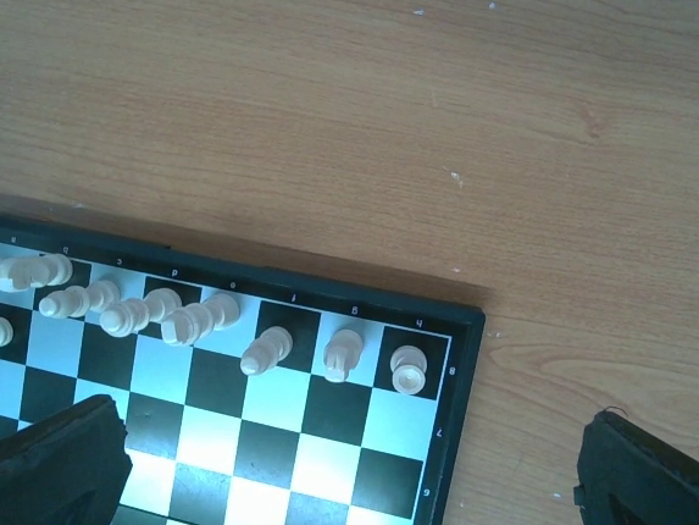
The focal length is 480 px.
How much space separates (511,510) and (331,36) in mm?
263

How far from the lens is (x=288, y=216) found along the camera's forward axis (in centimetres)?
25.3

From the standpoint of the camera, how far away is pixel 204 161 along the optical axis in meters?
0.257

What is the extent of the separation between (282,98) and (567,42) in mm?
144

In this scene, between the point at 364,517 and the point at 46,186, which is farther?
the point at 46,186

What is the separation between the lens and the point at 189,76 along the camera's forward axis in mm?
255

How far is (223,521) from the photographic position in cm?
25.1

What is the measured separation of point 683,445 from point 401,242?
0.172m

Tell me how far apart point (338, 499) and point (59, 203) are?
22.4cm

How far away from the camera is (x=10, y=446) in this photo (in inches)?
2.68

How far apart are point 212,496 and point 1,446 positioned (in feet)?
0.682

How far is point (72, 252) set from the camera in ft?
0.831

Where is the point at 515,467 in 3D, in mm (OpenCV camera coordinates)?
(86, 105, 245)

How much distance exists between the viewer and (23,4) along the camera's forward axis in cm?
26.5

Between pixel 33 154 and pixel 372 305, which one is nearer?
pixel 372 305

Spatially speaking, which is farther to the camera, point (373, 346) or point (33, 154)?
point (33, 154)

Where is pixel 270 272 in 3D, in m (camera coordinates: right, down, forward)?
(-0.040, 0.005, 0.240)

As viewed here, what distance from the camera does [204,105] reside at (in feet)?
0.837

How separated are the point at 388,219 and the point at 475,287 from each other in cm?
5.6

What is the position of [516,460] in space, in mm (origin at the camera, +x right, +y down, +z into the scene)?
(86, 102, 245)

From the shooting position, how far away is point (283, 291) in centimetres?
23.9
